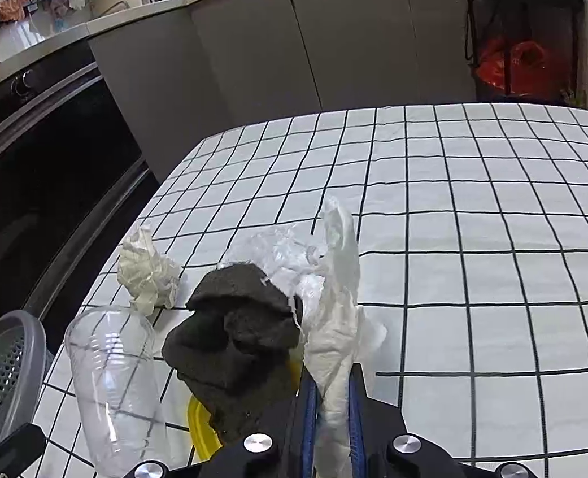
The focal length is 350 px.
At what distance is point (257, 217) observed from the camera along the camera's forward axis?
33.0cm

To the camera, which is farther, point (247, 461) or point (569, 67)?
point (569, 67)

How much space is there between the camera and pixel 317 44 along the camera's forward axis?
3.319 ft

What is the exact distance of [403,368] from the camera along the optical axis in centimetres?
17.2

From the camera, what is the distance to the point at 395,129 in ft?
1.294

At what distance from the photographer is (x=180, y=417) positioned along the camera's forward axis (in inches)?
7.49

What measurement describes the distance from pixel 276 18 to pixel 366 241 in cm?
103.5

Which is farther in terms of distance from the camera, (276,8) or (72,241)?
(276,8)

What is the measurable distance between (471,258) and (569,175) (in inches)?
6.55

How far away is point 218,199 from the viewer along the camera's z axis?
1.263ft

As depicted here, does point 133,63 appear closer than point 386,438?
No

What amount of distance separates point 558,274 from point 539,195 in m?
0.096

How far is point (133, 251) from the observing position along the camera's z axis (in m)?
0.256

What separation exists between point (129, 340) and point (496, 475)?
0.856 ft

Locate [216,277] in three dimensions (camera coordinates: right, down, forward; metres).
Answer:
(-0.038, 0.018, 0.166)

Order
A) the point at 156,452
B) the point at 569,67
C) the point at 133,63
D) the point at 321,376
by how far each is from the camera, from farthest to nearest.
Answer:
the point at 133,63
the point at 569,67
the point at 156,452
the point at 321,376

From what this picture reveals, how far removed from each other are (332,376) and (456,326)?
0.098 m

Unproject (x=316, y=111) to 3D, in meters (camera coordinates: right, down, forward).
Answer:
(0.071, -0.457, 1.181)

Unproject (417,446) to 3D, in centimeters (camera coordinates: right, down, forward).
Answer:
(2.8, 4.8, 6.7)

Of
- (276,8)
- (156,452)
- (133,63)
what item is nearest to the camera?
(156,452)

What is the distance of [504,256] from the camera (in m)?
0.208

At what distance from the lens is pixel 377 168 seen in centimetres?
33.5

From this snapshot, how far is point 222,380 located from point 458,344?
0.432 feet
